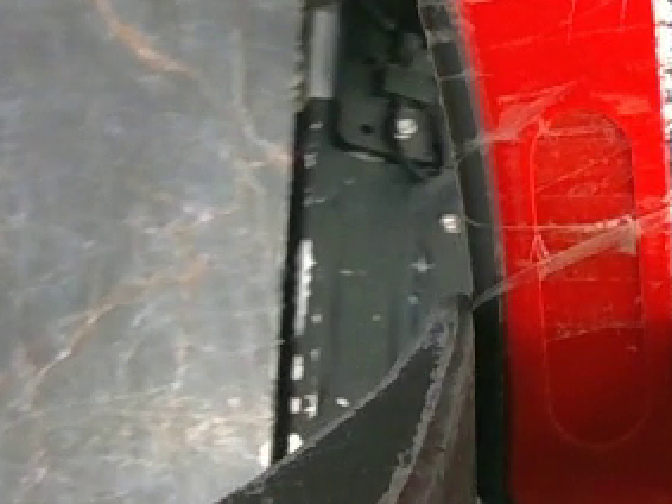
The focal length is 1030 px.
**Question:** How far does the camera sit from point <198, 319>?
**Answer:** That's 480 millimetres.

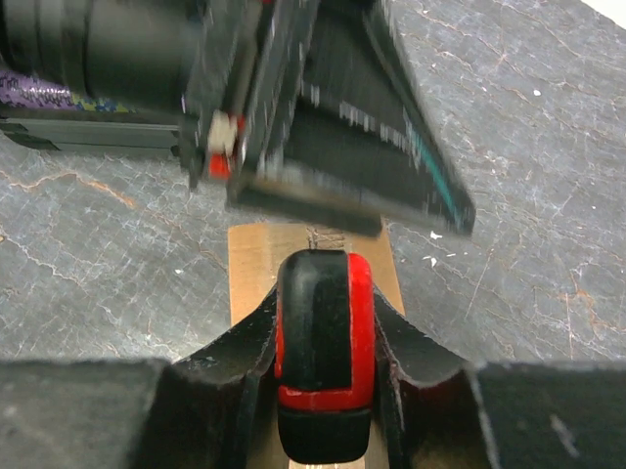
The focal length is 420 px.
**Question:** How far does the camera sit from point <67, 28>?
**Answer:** That's 127 millimetres.

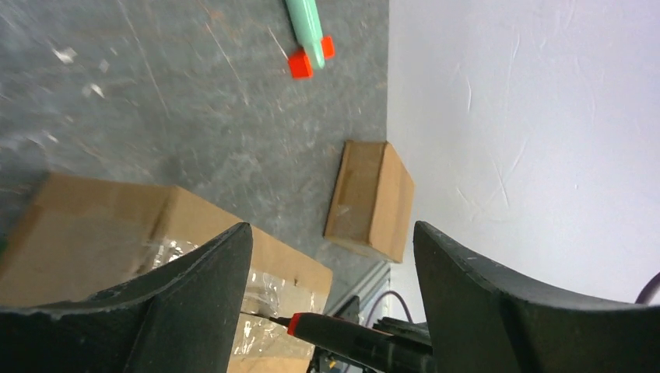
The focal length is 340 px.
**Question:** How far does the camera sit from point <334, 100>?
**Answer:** That's 518 millimetres.

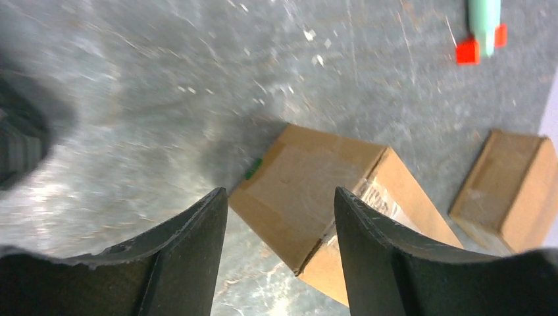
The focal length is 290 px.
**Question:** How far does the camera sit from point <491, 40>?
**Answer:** That's 366 millimetres.

